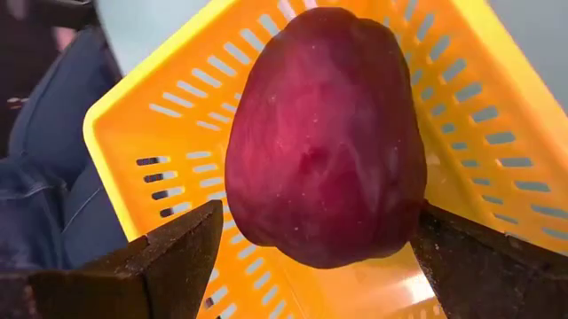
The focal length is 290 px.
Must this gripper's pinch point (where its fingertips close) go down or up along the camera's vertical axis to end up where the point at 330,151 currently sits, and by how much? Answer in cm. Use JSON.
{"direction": "up", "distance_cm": 2.1}

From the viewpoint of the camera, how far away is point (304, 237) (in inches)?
3.11

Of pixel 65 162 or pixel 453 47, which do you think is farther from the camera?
pixel 65 162

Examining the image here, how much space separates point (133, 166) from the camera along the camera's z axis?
0.361 feet

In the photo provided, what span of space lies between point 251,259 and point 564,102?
0.133 metres

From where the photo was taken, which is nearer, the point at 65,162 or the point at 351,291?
the point at 351,291

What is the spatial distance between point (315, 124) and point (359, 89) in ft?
0.047

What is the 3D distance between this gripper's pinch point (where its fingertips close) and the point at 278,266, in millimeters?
55

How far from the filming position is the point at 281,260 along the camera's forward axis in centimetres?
15.1

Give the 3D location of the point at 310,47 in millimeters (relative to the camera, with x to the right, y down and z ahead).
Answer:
(7, -30, 76)

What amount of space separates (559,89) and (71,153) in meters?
0.727

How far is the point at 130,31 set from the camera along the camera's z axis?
21.8 centimetres

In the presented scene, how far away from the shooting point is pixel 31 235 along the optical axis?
1.735 ft

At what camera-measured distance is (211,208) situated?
0.095 metres

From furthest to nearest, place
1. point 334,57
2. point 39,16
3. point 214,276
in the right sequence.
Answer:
point 39,16
point 214,276
point 334,57

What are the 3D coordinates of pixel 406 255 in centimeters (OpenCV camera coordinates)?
(5.3, 4.2, 12.6)

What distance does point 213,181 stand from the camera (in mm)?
138

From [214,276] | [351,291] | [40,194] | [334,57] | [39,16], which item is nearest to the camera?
[334,57]

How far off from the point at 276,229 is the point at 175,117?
2.67 inches

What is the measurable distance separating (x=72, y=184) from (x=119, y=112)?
626 mm

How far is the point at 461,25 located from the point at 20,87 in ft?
7.233

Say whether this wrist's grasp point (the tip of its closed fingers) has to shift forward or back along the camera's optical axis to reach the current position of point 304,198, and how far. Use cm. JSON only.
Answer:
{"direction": "back", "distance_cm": 3.4}

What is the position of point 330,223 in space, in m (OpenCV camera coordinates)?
(0.012, 0.016, 0.075)

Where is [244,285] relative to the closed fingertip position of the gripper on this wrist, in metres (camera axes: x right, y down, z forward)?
(-0.029, 0.038, 0.020)

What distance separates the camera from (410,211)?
0.081m

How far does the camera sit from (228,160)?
9.2cm
